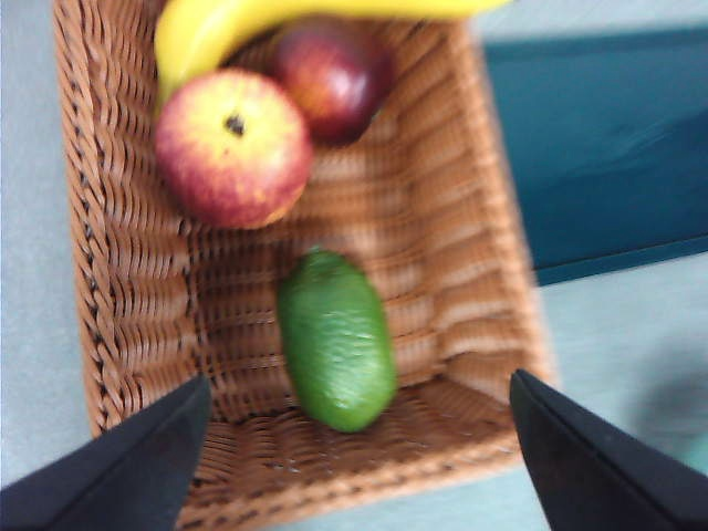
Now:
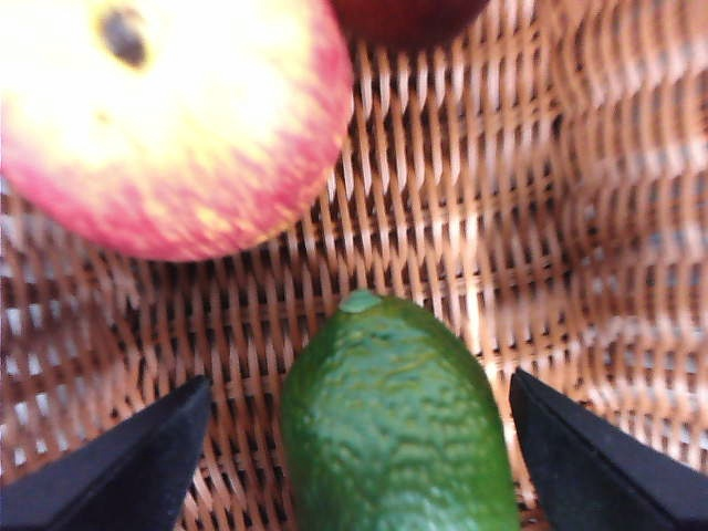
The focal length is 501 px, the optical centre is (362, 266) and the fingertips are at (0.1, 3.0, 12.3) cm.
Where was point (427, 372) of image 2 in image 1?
[349, 282]
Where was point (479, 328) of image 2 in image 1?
[379, 287]
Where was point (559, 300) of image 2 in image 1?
[419, 272]
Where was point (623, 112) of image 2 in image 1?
[438, 173]
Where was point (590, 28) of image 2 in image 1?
[422, 138]
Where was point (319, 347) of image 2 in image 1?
[296, 271]
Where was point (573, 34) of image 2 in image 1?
[416, 142]
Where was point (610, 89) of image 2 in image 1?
[433, 164]
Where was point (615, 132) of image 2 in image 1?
[436, 183]
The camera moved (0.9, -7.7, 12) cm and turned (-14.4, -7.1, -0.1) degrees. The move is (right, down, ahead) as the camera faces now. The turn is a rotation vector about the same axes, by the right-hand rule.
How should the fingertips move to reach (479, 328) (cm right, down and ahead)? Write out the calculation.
In image 1: (379, 287)
Lens distortion: small
Without the rotation = (379, 287) rotated by (14.4, 7.1, 0.1) degrees = (443, 159)
Parallax in y = 159 - 328 = -169 px
Pixels from centre = 159 - 266 = -107 px
Depth = (focal length * move down - pixels from centre * move ahead) / parallax = (501 * (-7.7) - (-107) * 12) / (-169) = (-3857.7 - (-1284)) / (-169) = -2573.7 / (-169) = 15.2 cm
Right of the camera = (x - centre x) * depth / focal length = (479 - 362) * 15.2 / 501 = 3.5 cm
Down from the camera = (y - centre y) * depth / focal length = (328 - 266) * 15.2 / 501 = 1.9 cm
Offset = (right, down, depth) - fingertips = (3.5, 1.9, 15.2) - (0.1, 3.0, 12.3) = (3.4, -1.1, 2.9) cm
Between the fingers? no
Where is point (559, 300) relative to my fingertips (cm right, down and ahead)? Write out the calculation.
In image 1: (419, 272)
Lens distortion: small
Without the rotation = (419, 272) rotated by (14.4, 7.1, 0.1) degrees = (486, 142)
Parallax in y = 142 - 300 = -158 px
Pixels from centre = 142 - 266 = -124 px
Depth = (focal length * move down - pixels from centre * move ahead) / parallax = (501 * (-7.7) - (-124) * 12) / (-158) = (-3857.7 - (-1488)) / (-158) = -2369.7 / (-158) = 15.0 cm
Right of the camera = (x - centre x) * depth / focal length = (559 - 362) * 15.0 / 501 = 5.9 cm
Down from the camera = (y - centre y) * depth / focal length = (300 - 266) * 15.0 / 501 = 1.0 cm
Offset = (right, down, depth) - fingertips = (5.9, 1.0, 15.0) - (0.1, 3.0, 12.3) = (5.8, -2.0, 2.7) cm
Between the fingers? no
